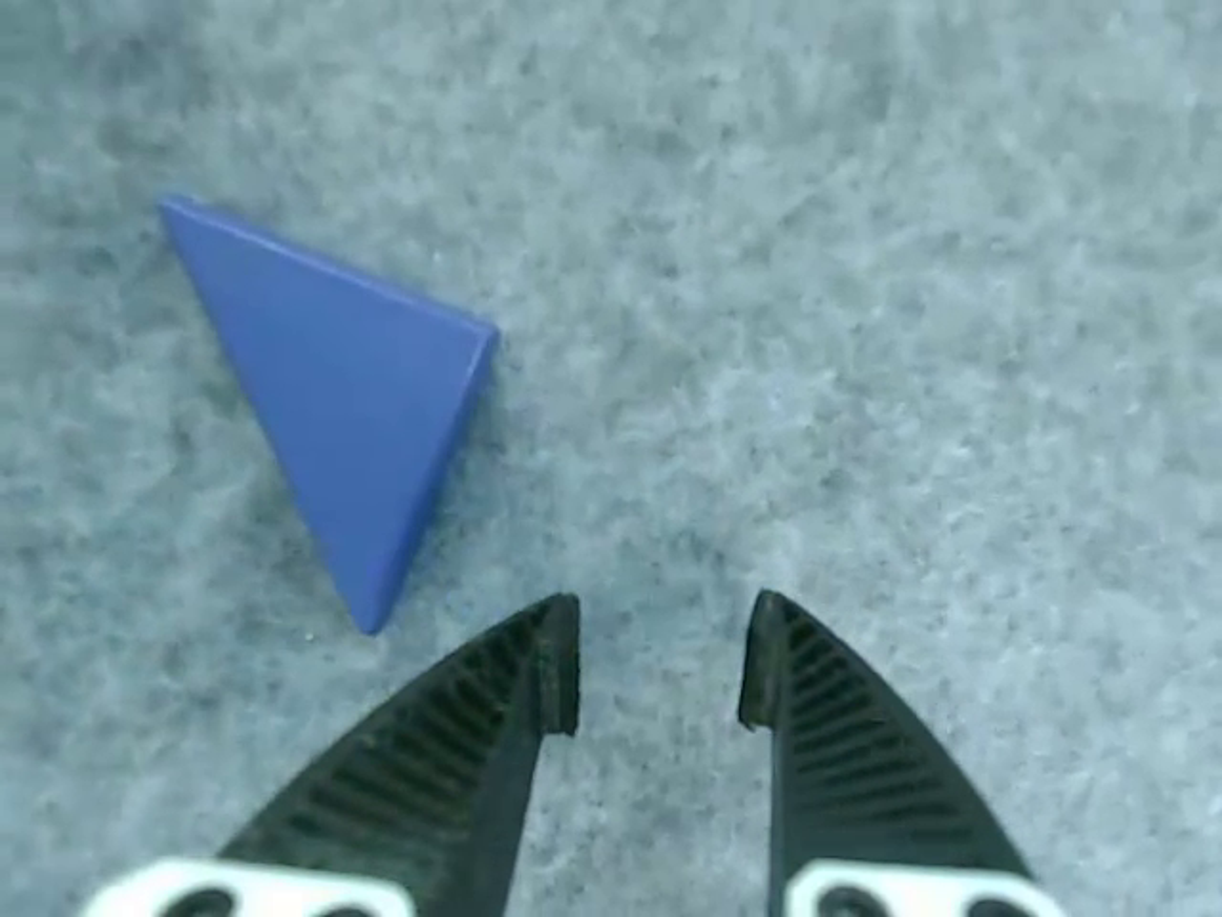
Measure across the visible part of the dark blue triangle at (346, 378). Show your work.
Actual size ≈ 3.1 cm
Endpoints: (260, 420), (474, 318)
Size in pixels = √((474 - 260)² + (420 - 318)²) = 237 px
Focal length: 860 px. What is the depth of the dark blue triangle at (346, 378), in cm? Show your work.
Depth = focal length × actual size / size in pixels = 860 × 3.1 / 237 = 11.2 cm
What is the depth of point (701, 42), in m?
0.118
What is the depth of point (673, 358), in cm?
12.2
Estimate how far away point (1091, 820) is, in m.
0.129
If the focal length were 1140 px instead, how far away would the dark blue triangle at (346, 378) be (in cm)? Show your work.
Depth = focal length × actual size / size in pixels = 1140 × 3.1 / 237 = 14.9 cm
